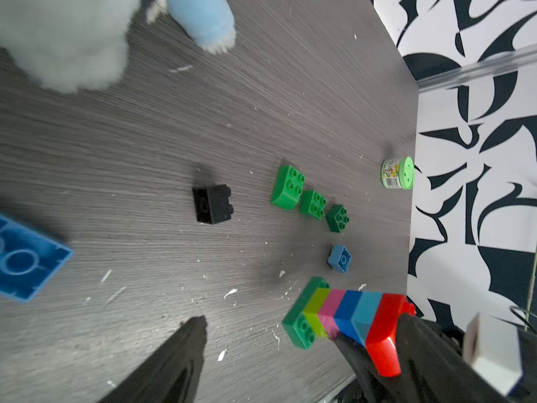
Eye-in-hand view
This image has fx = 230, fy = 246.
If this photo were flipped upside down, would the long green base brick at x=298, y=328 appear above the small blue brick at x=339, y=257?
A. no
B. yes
B. yes
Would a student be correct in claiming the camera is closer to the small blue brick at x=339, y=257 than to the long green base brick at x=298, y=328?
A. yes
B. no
B. no
